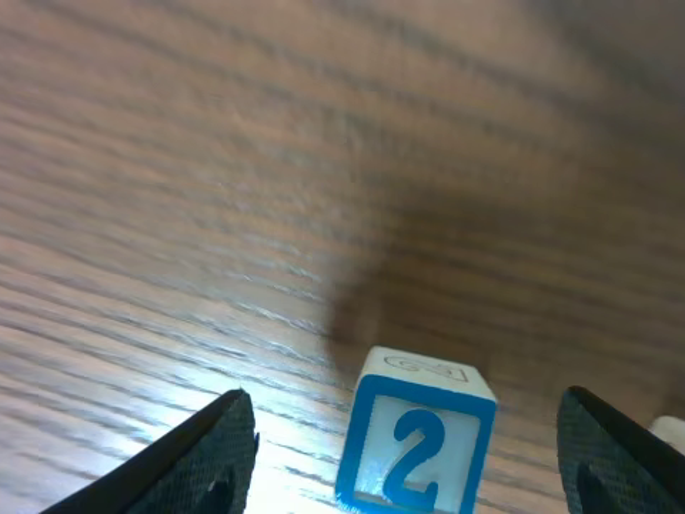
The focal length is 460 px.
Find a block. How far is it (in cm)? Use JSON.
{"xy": [424, 400], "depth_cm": 9.3}
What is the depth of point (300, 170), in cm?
12.7
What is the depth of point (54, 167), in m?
0.127
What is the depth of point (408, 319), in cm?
12.6
